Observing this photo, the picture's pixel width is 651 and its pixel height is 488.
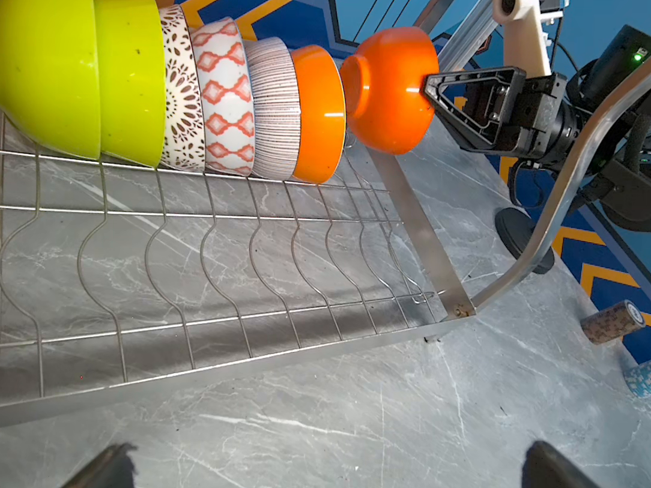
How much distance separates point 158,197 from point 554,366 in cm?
50.5

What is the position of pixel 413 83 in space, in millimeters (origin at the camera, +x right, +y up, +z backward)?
(76, 130, -344)

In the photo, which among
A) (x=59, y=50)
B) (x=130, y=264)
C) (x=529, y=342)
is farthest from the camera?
(x=529, y=342)

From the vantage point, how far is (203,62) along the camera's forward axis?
0.927ft

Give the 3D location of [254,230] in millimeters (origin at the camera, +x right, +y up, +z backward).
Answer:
(-67, 12, -384)

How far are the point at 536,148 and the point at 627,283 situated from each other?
1.724 ft

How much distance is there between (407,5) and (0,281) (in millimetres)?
712

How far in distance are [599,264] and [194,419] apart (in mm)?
742

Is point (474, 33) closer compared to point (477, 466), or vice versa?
point (477, 466)

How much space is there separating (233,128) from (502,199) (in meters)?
0.57

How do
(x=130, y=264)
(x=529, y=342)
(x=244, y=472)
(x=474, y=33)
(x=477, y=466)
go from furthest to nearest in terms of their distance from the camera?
(x=474, y=33)
(x=529, y=342)
(x=477, y=466)
(x=130, y=264)
(x=244, y=472)

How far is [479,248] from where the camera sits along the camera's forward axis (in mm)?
584

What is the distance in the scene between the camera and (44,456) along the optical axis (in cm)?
22.4

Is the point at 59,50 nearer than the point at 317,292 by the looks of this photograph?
Yes

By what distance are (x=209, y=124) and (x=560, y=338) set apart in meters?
0.53

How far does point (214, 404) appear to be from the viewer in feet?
0.93

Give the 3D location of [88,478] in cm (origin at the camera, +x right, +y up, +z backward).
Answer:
(-4.6, -4.2, -7.9)

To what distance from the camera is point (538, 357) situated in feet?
1.67

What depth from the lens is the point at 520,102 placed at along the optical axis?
34.3 cm

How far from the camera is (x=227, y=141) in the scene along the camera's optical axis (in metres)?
0.30

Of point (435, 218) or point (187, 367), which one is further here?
point (435, 218)

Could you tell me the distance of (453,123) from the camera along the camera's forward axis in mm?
353

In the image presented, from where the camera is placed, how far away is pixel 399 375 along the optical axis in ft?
1.25
